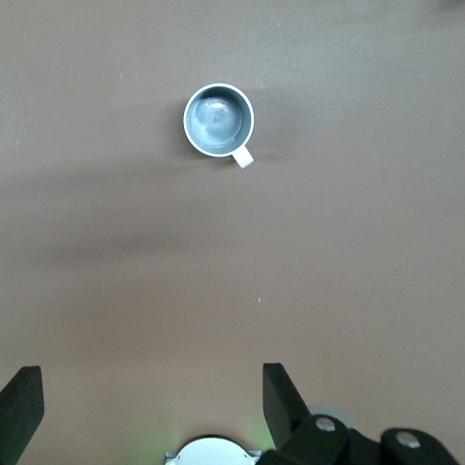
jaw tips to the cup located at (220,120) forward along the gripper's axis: 0.380 m.
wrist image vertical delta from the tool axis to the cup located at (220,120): Up by 0.175 m.
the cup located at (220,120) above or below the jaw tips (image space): Above.
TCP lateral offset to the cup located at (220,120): Right by 0.072 m.
